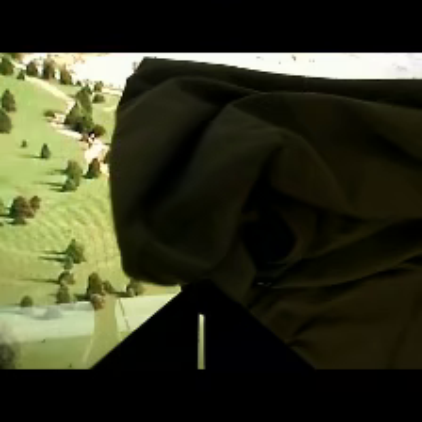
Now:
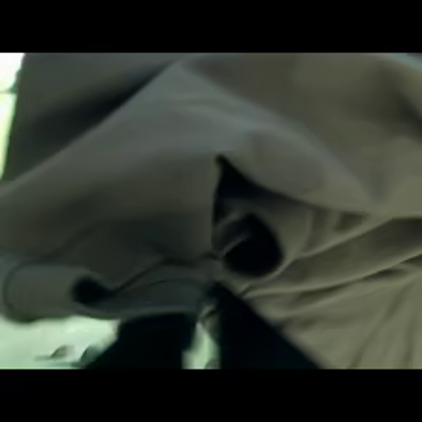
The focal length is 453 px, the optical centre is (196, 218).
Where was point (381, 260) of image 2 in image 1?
[385, 260]
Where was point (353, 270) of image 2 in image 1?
[361, 268]
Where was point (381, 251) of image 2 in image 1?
[384, 253]
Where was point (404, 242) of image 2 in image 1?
[402, 244]
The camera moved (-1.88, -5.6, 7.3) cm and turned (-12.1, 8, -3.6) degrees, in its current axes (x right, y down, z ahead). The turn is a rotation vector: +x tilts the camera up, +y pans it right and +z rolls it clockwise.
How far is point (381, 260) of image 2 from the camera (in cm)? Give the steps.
Match in image 1: (385, 260)
Lens distortion: small
With the camera's turn undone = (385, 260) rotated by (12.1, -8, 3.6) degrees = (314, 174)
Disparity in y = 174 - 260 = -86 px
Pixels from centre = 174 - 218 = -44 px
Depth = (focal length * move down - pixels from centre * move ahead) / disparity = (453 * (-5.6) - (-44) * 7.3) / (-86) = (-2536.8 - (-321.2)) / (-86) = -2215.6 / (-86) = 25.8 cm
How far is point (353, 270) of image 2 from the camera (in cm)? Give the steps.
Match in image 1: (361, 268)
Lens distortion: small
With the camera's turn undone = (361, 268) rotated by (12.1, -8, 3.6) degrees = (292, 180)
Disparity in y = 180 - 270 = -90 px
Pixels from centre = 180 - 218 = -38 px
Depth = (focal length * move down - pixels from centre * move ahead) / disparity = (453 * (-5.6) - (-38) * 7.3) / (-90) = (-2536.8 - (-277.4)) / (-90) = -2259.4 / (-90) = 25.1 cm
